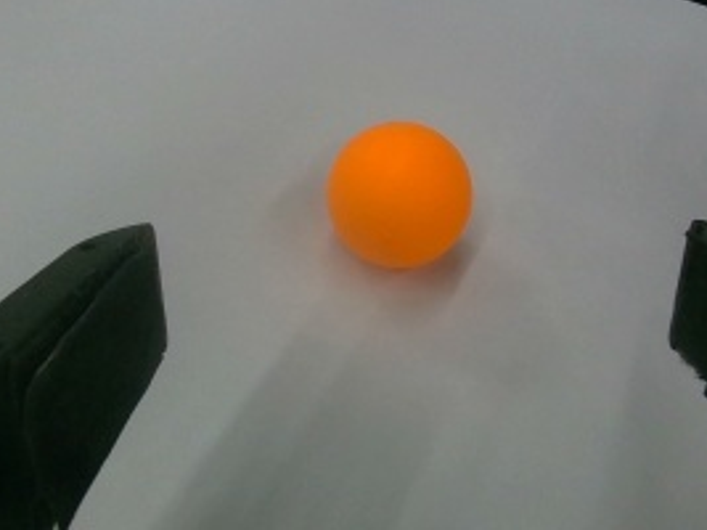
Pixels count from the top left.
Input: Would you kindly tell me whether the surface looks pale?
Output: Yes, the surface looks pale grey or whitish.
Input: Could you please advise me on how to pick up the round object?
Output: Please close the jaws slowly and evenly on opposite sides of it, as it could easily roll away.
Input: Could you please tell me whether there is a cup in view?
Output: No, I'm afraid there is no cup in view.
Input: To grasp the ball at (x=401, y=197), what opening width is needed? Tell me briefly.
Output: Somewhere near 0.038 meters.
